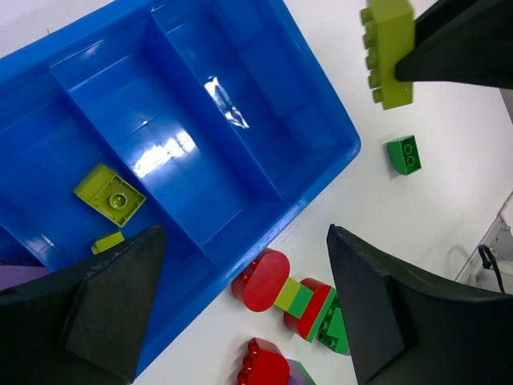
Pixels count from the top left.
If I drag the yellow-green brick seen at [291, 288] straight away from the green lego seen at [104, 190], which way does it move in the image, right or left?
right
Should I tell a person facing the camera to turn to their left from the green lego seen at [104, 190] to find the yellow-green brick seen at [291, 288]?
yes
